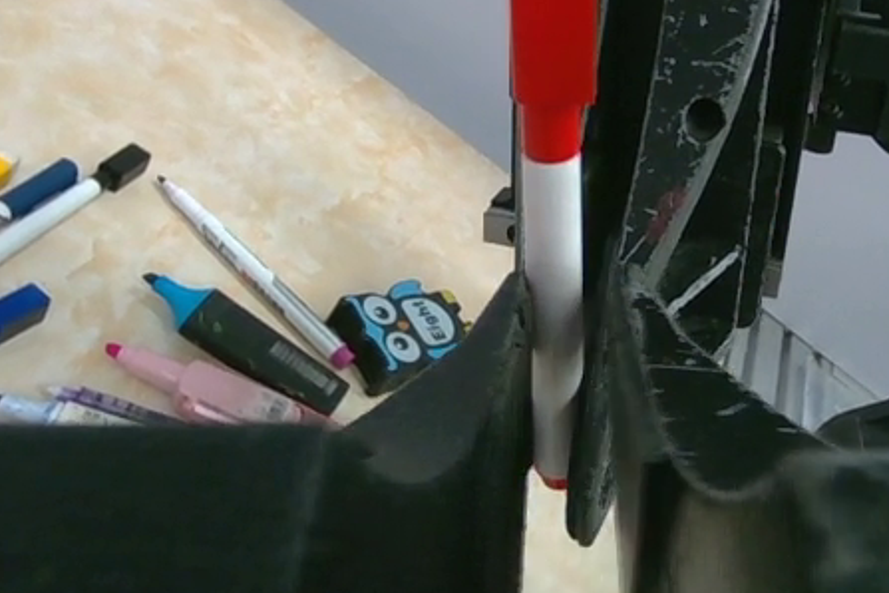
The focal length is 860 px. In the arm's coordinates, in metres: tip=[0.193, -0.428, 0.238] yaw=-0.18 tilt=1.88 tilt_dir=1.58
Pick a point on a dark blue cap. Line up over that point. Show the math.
Dark blue cap: pixel (12, 313)
Where the gripper would land: below the image
Error right in the image ~ -0.120 m
Error up in the image ~ 0.133 m
Image right, in the arm's axes = (cos(yaw), sin(yaw)) = (cos(-0.18), sin(-0.18)) = (0.984, -0.179)
Image up, in the arm's axes = (-sin(yaw), cos(yaw)) = (0.179, 0.984)
Move = error right * image right + error up * image up = -0.120 * (0.984, -0.179) + 0.133 * (0.179, 0.984) = (-0.094, 0.152) m
Target = tip + move = (0.193, -0.428) + (-0.094, 0.152) = (0.099, -0.276) m
Length of the move = sqrt((-0.094)**2 + 0.152**2) = 0.179 m
Lined up to begin with (within 0.02 m)? 0.179 >= 0.02, so no
